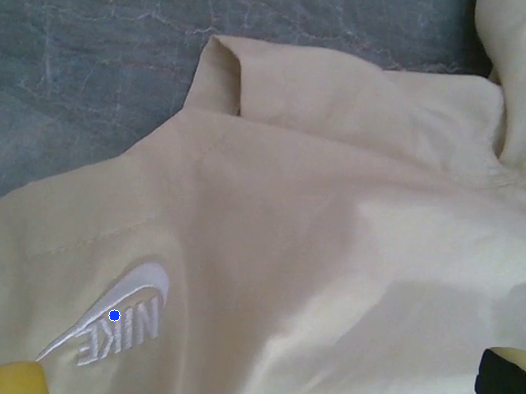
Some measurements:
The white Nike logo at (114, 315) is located 3 in from the end effector's fingertips.
